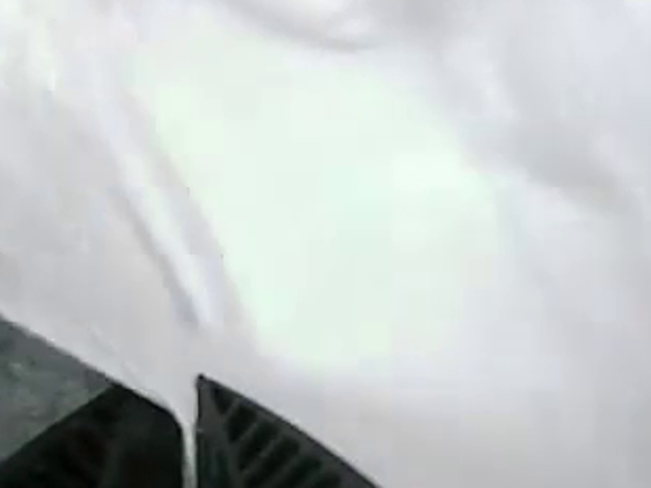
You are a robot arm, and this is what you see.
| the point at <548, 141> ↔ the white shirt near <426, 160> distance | 1.8 cm |
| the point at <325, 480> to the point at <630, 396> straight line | 7.3 cm |
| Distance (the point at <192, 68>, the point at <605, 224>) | 6.7 cm |
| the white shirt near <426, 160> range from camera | 14.6 cm |
